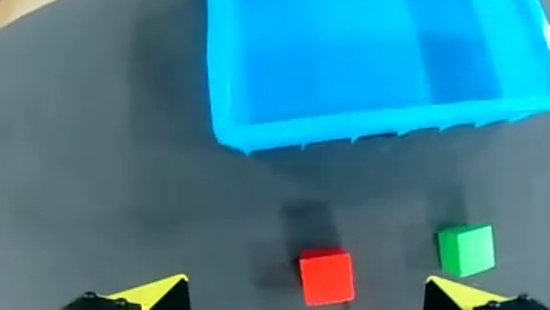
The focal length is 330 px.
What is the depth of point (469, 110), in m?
0.155
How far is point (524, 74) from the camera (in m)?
0.198
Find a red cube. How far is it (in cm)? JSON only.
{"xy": [328, 276], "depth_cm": 18.1}
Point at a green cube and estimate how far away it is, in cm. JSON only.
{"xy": [467, 249], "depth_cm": 18.7}
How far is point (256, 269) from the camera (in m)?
0.207
